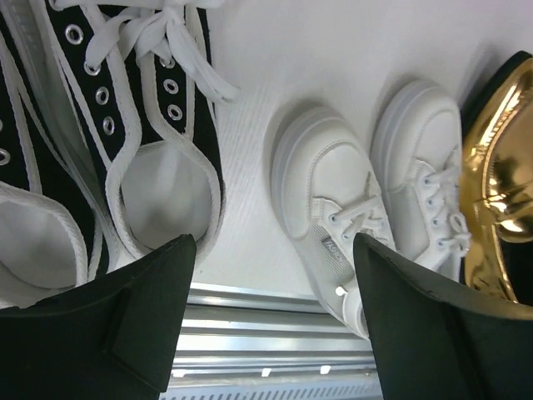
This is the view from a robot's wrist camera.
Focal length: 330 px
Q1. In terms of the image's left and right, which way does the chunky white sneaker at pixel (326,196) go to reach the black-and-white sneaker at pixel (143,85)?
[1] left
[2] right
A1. [1] left

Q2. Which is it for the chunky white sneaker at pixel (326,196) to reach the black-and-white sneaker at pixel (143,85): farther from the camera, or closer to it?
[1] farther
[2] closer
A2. [2] closer

